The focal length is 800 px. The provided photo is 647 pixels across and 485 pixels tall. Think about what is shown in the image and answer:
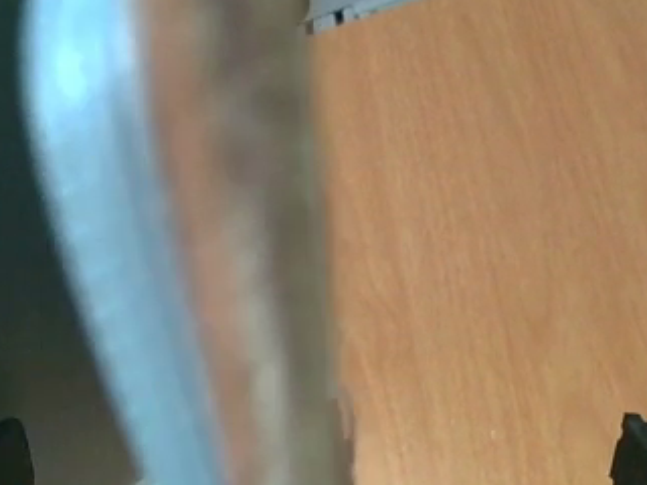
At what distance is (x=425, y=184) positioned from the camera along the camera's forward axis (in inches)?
22.42

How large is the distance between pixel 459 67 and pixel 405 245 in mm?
154

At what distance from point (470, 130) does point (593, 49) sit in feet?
0.351

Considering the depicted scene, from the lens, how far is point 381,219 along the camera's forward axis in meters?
0.571

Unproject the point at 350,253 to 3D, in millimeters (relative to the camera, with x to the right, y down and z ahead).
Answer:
(19, 7, 567)

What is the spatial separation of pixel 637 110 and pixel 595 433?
0.220 m

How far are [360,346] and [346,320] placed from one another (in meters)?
0.022

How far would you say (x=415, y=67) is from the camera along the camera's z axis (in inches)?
24.52

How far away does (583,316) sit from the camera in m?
0.486

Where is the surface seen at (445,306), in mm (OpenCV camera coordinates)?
(79, 41, 522)

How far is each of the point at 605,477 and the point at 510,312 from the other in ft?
0.363

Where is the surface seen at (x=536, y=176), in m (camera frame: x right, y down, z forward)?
(0.145, -0.045, 0.540)

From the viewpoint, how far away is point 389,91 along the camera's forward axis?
0.622 meters

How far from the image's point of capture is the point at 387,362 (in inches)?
20.44

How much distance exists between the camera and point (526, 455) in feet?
1.517

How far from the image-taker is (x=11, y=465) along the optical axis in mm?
92

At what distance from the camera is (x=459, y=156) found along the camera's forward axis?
0.569 metres
